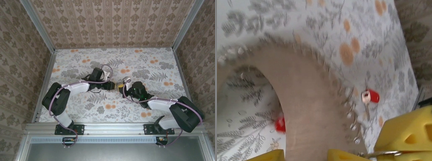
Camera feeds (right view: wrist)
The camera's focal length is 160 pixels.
Lining up with the thin silver blade at (x=379, y=154) — what's the left/right and up/down move for the gripper, in inches?
right by 1.6, up by 0.1
